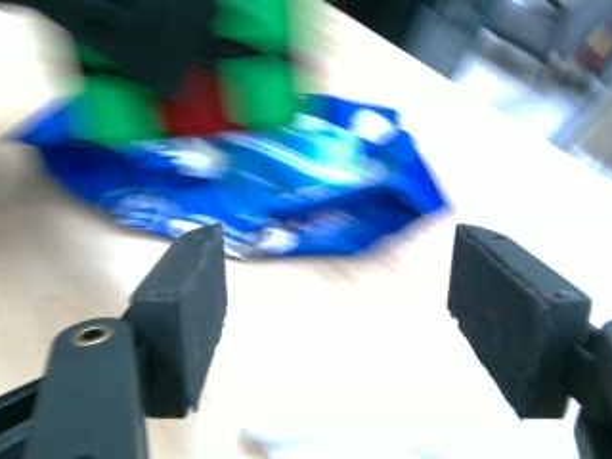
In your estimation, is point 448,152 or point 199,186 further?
point 448,152

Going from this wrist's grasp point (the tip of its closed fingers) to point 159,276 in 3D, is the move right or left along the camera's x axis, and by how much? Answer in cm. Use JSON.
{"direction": "left", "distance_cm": 3.5}

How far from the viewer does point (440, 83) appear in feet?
1.550

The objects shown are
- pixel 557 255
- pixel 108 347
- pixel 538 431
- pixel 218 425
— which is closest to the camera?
pixel 108 347

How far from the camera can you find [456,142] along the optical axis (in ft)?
1.234

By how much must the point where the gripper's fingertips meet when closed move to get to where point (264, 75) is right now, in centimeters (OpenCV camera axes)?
(-2.3, -6.2, 3.8)

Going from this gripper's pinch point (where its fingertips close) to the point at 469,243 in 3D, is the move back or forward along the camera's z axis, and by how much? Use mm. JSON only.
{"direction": "back", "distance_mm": 20}

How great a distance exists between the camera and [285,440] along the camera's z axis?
0.154m

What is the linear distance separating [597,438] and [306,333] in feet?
0.443

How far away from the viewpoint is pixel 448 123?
40.0 centimetres

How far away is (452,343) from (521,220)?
151 mm

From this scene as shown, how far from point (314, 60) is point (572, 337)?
0.393 metres

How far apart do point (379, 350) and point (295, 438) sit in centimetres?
5.9

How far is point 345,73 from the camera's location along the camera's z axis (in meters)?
0.413

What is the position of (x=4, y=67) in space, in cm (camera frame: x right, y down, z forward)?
(-19.2, -10.3, 26.3)

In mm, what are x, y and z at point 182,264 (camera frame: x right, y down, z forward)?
(-24, 7, 81)

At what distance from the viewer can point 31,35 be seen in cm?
29.9

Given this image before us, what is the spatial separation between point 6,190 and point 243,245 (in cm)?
11.5

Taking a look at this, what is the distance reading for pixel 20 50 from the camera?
28.1 centimetres

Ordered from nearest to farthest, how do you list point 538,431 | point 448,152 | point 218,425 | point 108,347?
point 108,347 < point 218,425 < point 538,431 < point 448,152

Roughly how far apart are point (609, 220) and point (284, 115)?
337 mm

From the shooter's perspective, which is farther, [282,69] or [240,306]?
[240,306]

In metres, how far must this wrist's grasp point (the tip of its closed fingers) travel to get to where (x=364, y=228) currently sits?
0.118

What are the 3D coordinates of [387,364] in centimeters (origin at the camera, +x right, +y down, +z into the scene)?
(3.7, 6.2, 19.0)

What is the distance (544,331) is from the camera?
70 mm

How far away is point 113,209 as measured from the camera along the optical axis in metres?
0.195
